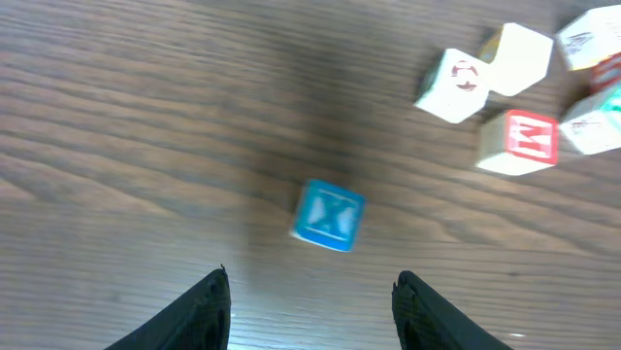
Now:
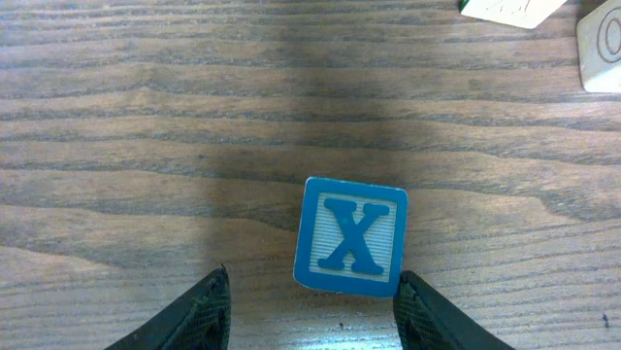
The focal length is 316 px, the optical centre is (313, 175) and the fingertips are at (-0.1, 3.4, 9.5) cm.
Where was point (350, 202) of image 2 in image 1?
[334, 197]
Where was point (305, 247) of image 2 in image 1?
[304, 215]
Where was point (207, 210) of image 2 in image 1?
[243, 190]
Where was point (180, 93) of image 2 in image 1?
[240, 115]
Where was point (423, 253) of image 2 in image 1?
[370, 243]
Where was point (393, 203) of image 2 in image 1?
[357, 203]
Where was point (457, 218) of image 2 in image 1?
[393, 226]
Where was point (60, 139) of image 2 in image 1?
[156, 126]
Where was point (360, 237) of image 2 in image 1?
[335, 216]
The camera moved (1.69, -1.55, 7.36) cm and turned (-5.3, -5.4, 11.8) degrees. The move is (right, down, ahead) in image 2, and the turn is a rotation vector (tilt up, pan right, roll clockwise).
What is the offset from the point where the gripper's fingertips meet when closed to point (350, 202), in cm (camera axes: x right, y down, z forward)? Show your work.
Match in image 1: (334, 197)
Lens distortion: small
With the camera's turn undone = (334, 197) rotated by (5.3, 5.4, -11.8) degrees = (365, 160)
Parallax in y = 160 - 202 = -42 px
Pixels from centre = 160 - 175 = -15 px
Depth = (focal length * move down - pixels from centre * move ahead) / parallax = (316 * (-1.55) - (-15) * 7.36) / (-42) = (-489.8 - (-110.4)) / (-42) = -379.4 / (-42) = 9.0 cm
Right of the camera = (x - centre x) * depth / focal length = (350 - 313) * 9.0 / 316 = 1.1 cm
Down from the camera = (y - centre y) * depth / focal length = (202 - 175) * 9.0 / 316 = 0.8 cm
Offset = (right, down, depth) - fingertips = (1.1, 0.8, 9.0) - (-0.1, 3.4, 9.5) = (1.2, -2.6, -0.5) cm
Between the fingers? no
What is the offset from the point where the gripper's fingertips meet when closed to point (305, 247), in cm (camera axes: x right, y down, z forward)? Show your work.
Match in image 1: (304, 215)
Lens distortion: small
With the camera's turn undone = (304, 215) rotated by (5.3, 5.4, -11.8) degrees = (339, 184)
Parallax in y = 184 - 247 = -63 px
Pixels from centre = 184 - 175 = 9 px
Depth = (focal length * move down - pixels from centre * move ahead) / parallax = (316 * (-1.55) - 9 * 7.36) / (-63) = (-489.8 - 66.24) / (-63) = -556.04 / (-63) = 8.8 cm
Right of the camera = (x - centre x) * depth / focal length = (305 - 313) * 8.8 / 316 = -0.2 cm
Down from the camera = (y - centre y) * depth / focal length = (247 - 175) * 8.8 / 316 = 2.0 cm
Offset = (right, down, depth) - fingertips = (-0.2, 2.0, 8.8) - (-0.1, 3.4, 9.5) = (-0.1, -1.4, -0.7) cm
Between the fingers? maybe
